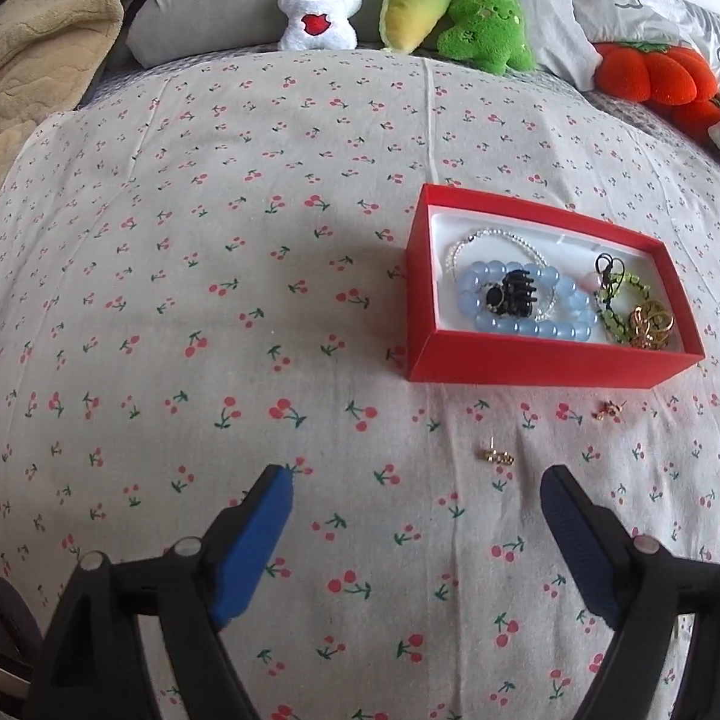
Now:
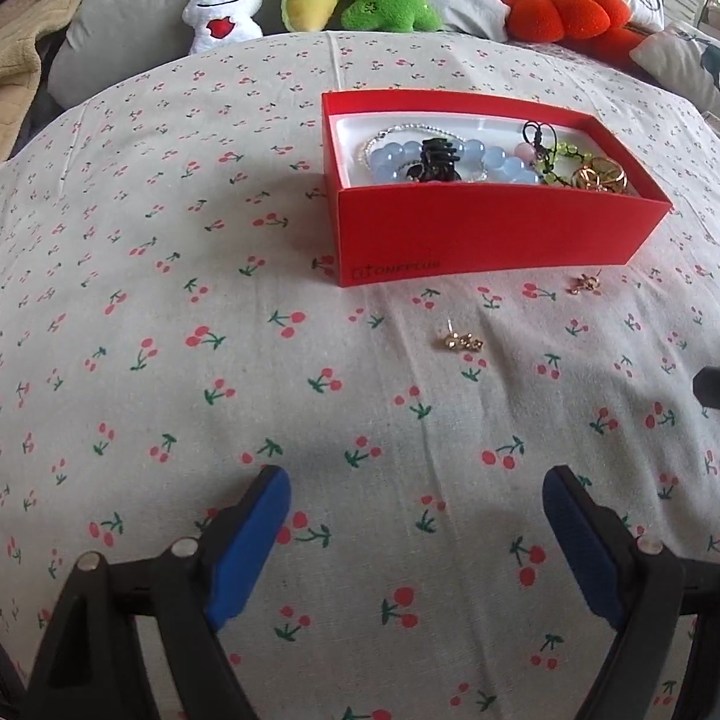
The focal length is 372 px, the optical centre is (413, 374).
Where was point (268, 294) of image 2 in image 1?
[346, 380]
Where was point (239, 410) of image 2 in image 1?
[314, 487]
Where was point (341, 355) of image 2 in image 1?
[402, 454]
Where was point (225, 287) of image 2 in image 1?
[306, 363]
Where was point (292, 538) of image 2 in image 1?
[342, 589]
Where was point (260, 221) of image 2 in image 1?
[342, 295]
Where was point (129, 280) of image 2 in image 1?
[210, 324]
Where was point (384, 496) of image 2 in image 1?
[416, 570]
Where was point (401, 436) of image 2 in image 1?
[438, 528]
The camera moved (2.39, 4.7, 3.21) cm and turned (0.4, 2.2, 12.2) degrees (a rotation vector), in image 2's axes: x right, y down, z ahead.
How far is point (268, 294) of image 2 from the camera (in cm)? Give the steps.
In image 1: (346, 380)
Lens distortion: too large to triangulate
Depth ≈ 14.9 cm
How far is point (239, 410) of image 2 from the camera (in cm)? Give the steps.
In image 1: (314, 487)
Lens distortion: too large to triangulate
Depth ≈ 12.2 cm
